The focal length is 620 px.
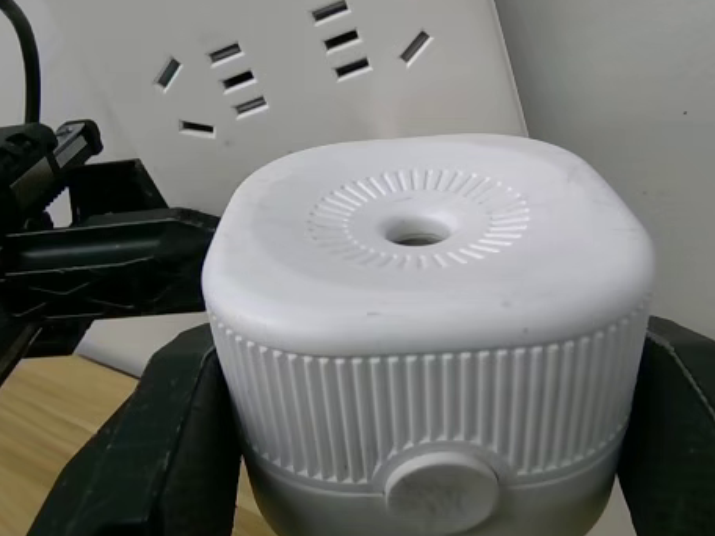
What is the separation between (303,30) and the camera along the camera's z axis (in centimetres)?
12.2

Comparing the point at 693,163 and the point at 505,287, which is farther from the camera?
the point at 693,163

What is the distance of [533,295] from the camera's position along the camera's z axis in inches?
2.52

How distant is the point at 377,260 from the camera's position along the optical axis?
2.90 inches

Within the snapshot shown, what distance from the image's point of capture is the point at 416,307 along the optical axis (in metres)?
0.06

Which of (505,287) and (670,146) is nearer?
(505,287)

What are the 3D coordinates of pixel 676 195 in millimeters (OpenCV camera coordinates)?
(88, -20, 165)

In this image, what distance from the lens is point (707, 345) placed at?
0.253ft

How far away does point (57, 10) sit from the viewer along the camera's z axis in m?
0.12

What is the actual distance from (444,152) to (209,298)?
0.154ft

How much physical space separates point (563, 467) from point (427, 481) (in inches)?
0.66

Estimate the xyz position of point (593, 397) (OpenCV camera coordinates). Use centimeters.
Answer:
(2.7, 1.5, 6.9)

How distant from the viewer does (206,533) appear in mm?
72

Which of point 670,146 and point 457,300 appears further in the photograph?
point 670,146

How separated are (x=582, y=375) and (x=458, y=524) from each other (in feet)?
0.07

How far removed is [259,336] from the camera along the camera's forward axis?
0.07 metres

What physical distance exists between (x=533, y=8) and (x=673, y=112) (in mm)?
44
